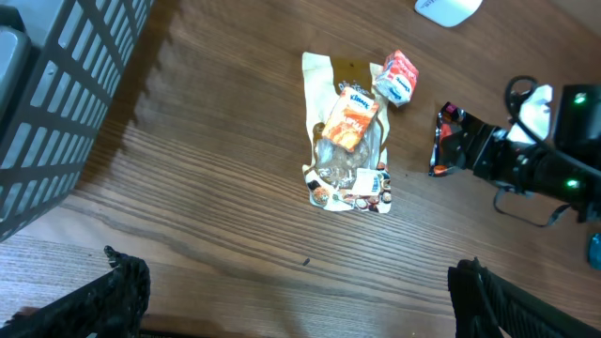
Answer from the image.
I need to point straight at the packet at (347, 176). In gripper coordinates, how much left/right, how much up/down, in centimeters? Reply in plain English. In the gripper's frame, pointing the fingers straight at the packet at (347, 176) calls for a shift of 6.6 cm right and 12.8 cm down.
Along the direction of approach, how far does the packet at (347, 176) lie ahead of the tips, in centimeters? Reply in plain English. Only counting the approach direction, the packet at (347, 176) is forward of the fingertip plane by 31.5 cm.
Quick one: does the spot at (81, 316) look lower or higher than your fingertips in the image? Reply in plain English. In the image, the spot at (81, 316) appears lower than the fingertips.
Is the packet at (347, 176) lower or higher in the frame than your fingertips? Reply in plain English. In the frame, the packet at (347, 176) appears higher than the fingertips.
